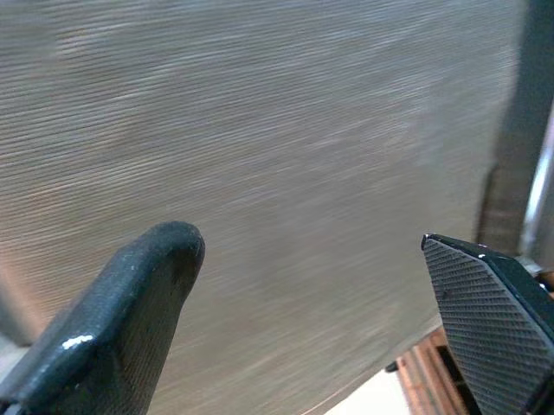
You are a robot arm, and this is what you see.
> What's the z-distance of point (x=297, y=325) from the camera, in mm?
Roughly 235 mm
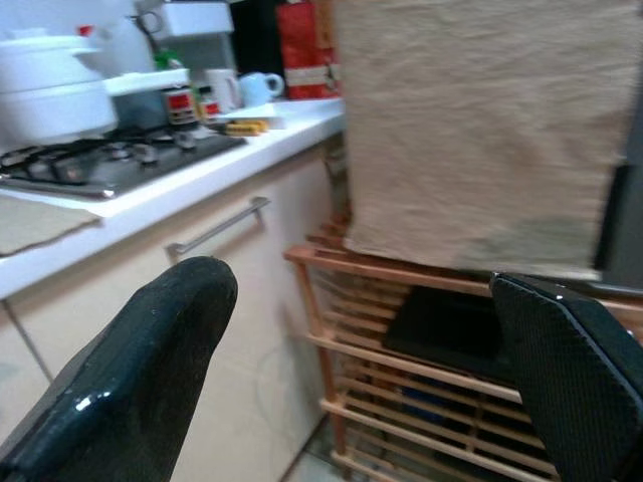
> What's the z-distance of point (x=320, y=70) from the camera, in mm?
Roughly 987 mm
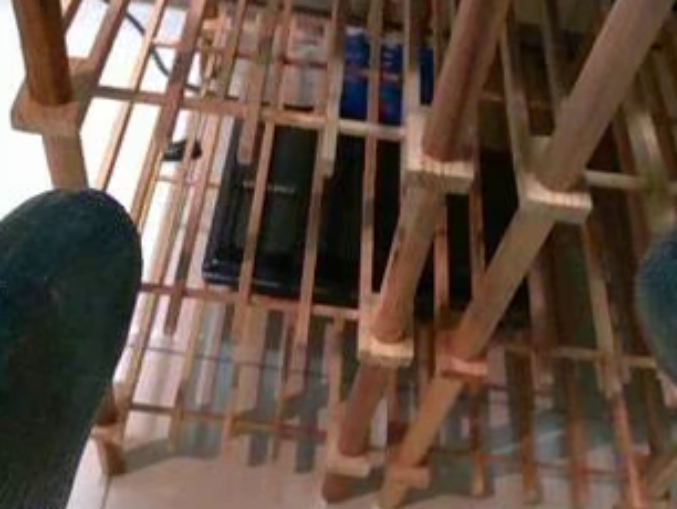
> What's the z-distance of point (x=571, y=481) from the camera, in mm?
Roughly 830 mm
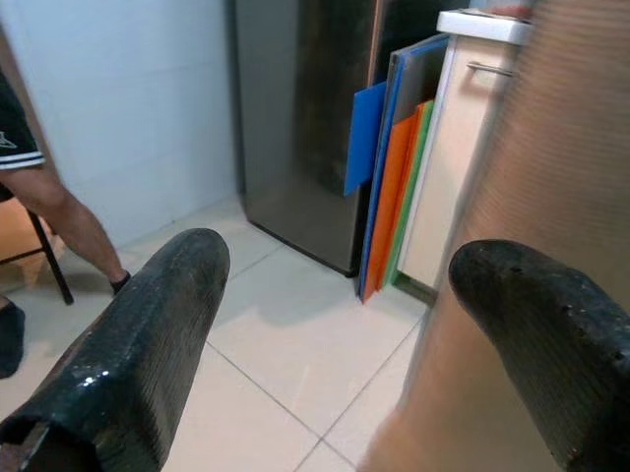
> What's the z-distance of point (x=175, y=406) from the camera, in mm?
Roughly 71 mm
